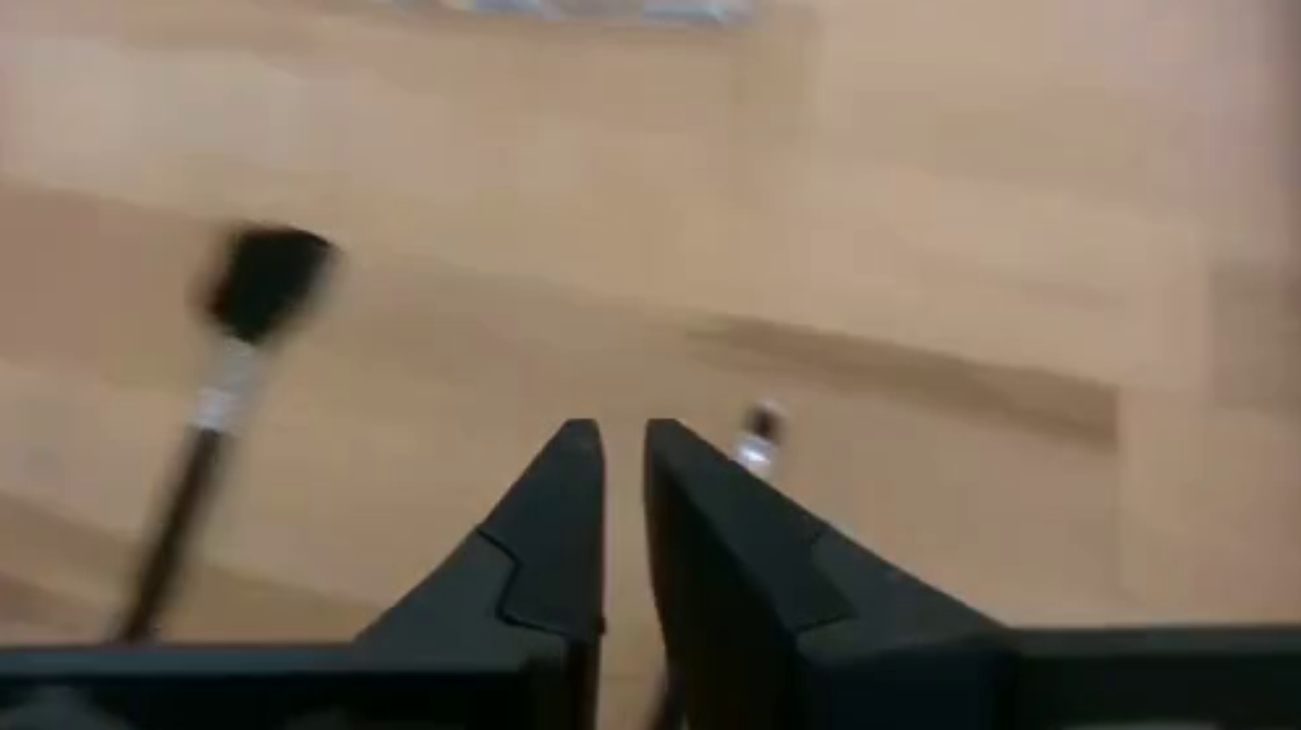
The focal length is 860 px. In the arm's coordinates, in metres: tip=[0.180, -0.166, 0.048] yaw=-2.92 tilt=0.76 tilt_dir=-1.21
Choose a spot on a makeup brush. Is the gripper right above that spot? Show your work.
Makeup brush: at (265, 286)
Spot straight below the gripper: (650, 534)
Error right in the image ≈ -0.085 m
Error up in the image ≈ 0.056 m
Image right, in the arm's axes = (cos(yaw), sin(yaw)) = (cos(-2.92), sin(-2.92)) = (-0.976, -0.220)
Image up, in the arm's axes = (-sin(yaw), cos(yaw)) = (0.220, -0.976)
Move = error right × image right + error up × image up = -0.085 × (-0.976, -0.220) + 0.056 × (0.220, -0.976) = (0.095, -0.036) m
Goal = tip + move = (0.180, -0.166) + (0.095, -0.036) = (0.275, -0.202) m
Length of the move = √(0.095² + (-0.036)²) = 0.102 m
Lined up (within 0.02 m)? 0.102 ≥ 0.02, so no
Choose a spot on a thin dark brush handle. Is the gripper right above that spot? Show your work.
Thin dark brush handle: at (160, 569)
Spot straight below the gripper: (650, 534)
Error right in the image ≈ -0.099 m
Error up in the image ≈ -0.006 m
Image right, in the arm's axes = (cos(yaw), sin(yaw)) = (cos(-2.92), sin(-2.92)) = (-0.976, -0.220)
Image up, in the arm's axes = (-sin(yaw), cos(yaw)) = (0.220, -0.976)
Move = error right × image right + error up × image up = -0.099 × (-0.976, -0.220) + (-0.006) × (0.220, -0.976) = (0.095, 0.028) m
Goal = tip + move = (0.180, -0.166) + (0.095, 0.028) = (0.275, -0.138) m
Length of the move = √(0.095² + 0.028²) = 0.099 m
Lined up (within 0.02 m)? 0.099 ≥ 0.02, so no
